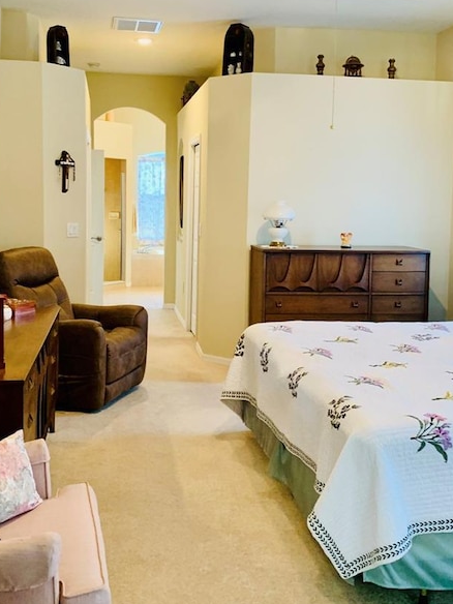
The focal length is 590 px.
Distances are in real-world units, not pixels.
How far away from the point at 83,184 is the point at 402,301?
284 cm

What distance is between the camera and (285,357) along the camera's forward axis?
116 inches

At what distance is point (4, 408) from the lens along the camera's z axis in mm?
2245

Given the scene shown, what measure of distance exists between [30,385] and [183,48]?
4563 mm

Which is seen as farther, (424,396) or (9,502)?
(424,396)

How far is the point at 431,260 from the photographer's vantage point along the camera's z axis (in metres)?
5.30

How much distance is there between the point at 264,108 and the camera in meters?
4.80

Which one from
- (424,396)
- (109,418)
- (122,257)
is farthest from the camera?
(122,257)

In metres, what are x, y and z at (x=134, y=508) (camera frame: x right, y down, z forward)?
(-0.43, 0.96, 2.85)

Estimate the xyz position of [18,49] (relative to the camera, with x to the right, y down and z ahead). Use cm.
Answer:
(-172, -208, 462)

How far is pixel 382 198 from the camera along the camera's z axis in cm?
516

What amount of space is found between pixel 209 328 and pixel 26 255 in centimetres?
183

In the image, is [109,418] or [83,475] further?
[109,418]

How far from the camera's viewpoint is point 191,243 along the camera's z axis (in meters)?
6.18

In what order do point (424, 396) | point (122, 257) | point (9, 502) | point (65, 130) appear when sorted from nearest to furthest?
point (9, 502), point (424, 396), point (65, 130), point (122, 257)

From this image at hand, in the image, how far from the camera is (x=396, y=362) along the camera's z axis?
2851 mm

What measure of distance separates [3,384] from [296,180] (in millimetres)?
3399

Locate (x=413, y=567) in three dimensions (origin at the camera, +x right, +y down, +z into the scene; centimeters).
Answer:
(64, 90, 211)

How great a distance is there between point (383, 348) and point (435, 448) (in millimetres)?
1097

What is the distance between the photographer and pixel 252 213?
16.3 feet

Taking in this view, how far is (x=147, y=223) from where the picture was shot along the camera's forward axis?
11426mm

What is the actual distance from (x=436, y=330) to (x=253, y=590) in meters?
1.94

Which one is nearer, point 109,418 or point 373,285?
point 109,418
